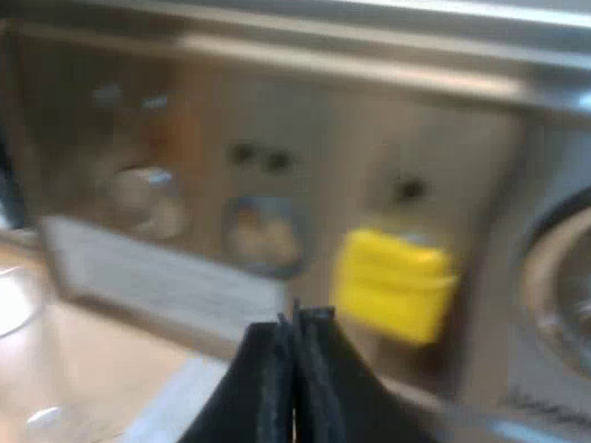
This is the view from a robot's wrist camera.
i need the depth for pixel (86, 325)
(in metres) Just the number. 0.515
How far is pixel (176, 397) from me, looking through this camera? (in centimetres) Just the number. 45.7
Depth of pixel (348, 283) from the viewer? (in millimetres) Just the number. 130
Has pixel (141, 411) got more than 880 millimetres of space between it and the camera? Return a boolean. False
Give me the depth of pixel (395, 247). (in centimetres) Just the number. 12.2
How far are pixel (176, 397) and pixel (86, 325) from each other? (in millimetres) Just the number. 105
